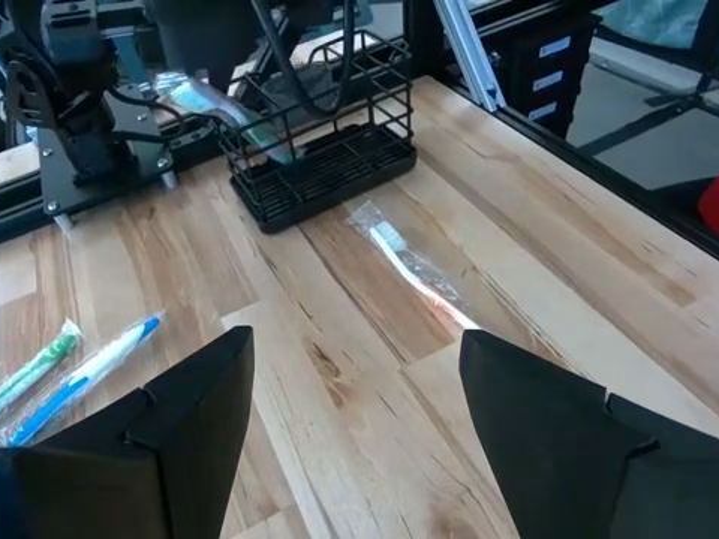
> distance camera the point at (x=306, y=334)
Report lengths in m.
0.333 m.
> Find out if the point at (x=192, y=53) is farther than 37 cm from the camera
No.
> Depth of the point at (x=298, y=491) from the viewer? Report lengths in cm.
26.2 cm.
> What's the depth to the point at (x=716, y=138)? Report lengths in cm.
179.4 cm.
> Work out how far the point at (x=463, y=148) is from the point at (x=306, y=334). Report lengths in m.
0.240 m.
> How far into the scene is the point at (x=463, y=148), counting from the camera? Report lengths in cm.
45.8 cm.
